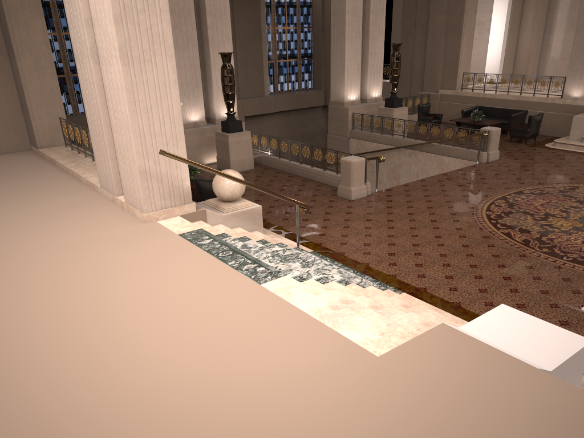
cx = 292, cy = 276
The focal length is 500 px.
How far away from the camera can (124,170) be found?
6.70m

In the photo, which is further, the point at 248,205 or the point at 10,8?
the point at 10,8

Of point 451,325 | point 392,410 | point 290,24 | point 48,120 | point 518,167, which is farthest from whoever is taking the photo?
point 290,24

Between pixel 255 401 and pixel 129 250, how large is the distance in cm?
315

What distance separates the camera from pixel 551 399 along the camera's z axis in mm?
3262

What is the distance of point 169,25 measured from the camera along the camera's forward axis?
596cm

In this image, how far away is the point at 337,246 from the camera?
8224 millimetres

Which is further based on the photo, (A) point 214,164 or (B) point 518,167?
(A) point 214,164

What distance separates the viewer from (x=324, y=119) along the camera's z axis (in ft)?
81.8

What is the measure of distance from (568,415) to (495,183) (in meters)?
9.09

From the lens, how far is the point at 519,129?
48.5 feet

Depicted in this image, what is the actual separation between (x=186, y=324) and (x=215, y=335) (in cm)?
33

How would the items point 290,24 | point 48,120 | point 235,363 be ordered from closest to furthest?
point 235,363 < point 48,120 < point 290,24

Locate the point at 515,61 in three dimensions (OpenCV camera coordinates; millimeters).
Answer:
(9400, -9020, 21099)

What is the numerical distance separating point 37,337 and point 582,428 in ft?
13.1

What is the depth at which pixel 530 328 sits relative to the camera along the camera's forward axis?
4324 millimetres

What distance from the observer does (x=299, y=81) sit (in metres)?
23.7

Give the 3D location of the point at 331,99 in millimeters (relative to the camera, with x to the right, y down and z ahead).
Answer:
(1304, -5912, 16768)

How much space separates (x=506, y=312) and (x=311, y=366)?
6.73 feet

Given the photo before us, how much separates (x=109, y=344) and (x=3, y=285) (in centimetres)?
183

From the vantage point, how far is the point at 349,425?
310 centimetres

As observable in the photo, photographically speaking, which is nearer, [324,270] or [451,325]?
[451,325]

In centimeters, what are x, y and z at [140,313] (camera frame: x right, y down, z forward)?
(-133, 33, 443)
